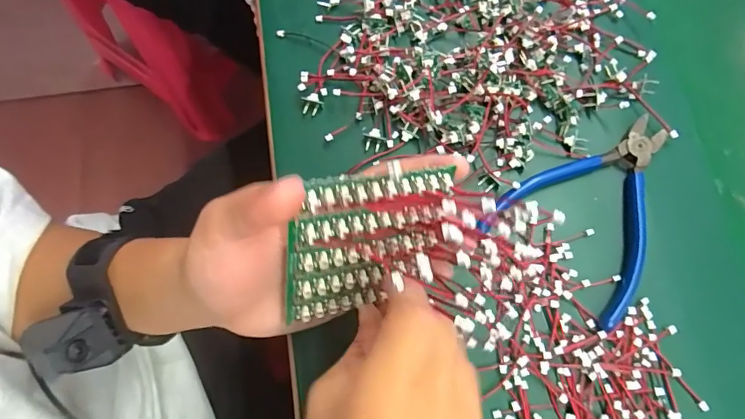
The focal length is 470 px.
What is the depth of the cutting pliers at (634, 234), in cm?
31.0
